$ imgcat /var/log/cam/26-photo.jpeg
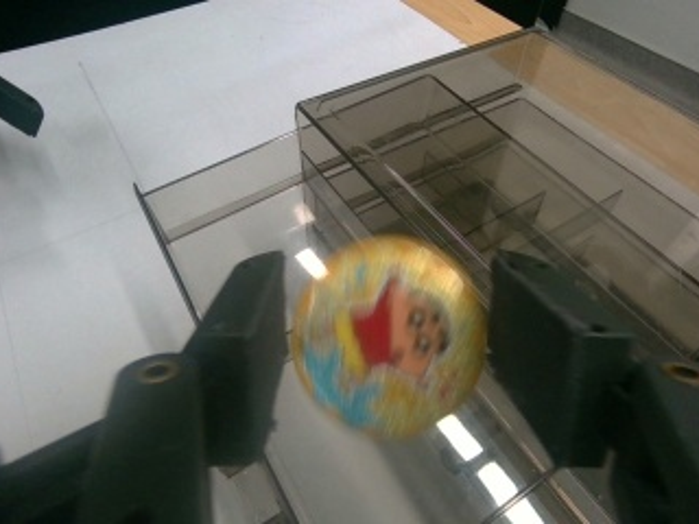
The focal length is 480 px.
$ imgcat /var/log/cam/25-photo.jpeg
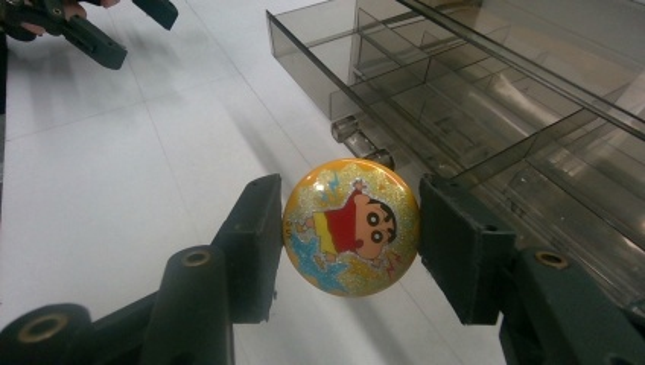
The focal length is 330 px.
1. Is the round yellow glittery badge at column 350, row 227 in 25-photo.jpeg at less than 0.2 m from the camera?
Yes.
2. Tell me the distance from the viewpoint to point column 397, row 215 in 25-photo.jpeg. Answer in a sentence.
Point column 397, row 215 in 25-photo.jpeg lies at roughly 0.086 m from the camera.
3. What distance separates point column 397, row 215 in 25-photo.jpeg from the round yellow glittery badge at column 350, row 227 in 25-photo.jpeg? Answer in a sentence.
The distance of point column 397, row 215 in 25-photo.jpeg from the round yellow glittery badge at column 350, row 227 in 25-photo.jpeg is about 0.013 m.
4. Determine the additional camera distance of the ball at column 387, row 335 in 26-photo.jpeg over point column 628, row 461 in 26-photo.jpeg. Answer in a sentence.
From the viewpoint, the ball at column 387, row 335 in 26-photo.jpeg is farther than point column 628, row 461 in 26-photo.jpeg by approximately 0.020 m.
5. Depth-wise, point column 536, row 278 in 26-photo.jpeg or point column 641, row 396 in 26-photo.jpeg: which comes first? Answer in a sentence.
The nearer to the camera, of point column 536, row 278 in 26-photo.jpeg and point column 641, row 396 in 26-photo.jpeg, is point column 641, row 396 in 26-photo.jpeg.
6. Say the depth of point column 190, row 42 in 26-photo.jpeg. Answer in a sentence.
The image puts point column 190, row 42 in 26-photo.jpeg at a depth of 0.415 m.
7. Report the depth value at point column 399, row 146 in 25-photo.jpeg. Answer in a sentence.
From where the picture was taken, point column 399, row 146 in 25-photo.jpeg is about 0.125 m away.
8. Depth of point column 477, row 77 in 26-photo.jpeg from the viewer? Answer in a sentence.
The distance from the camera to point column 477, row 77 in 26-photo.jpeg is 0.218 m.
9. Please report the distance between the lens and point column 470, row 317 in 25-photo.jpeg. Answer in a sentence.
Measured from the camera, point column 470, row 317 in 25-photo.jpeg is 0.072 m away.
